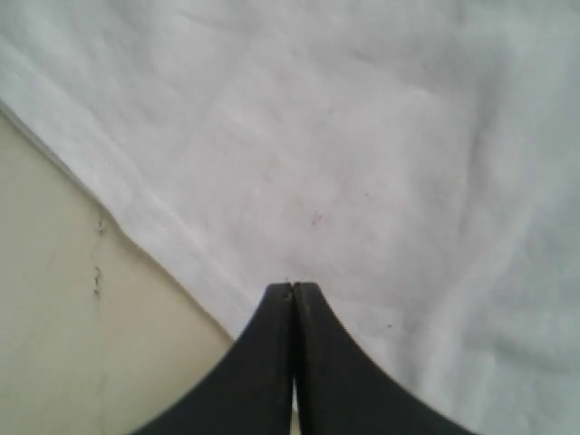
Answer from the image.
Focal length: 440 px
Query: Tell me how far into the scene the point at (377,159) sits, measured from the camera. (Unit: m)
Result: 0.160
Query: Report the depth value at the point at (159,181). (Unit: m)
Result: 0.186
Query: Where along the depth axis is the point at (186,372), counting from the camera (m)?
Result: 0.199
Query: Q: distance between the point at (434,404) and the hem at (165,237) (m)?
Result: 0.125
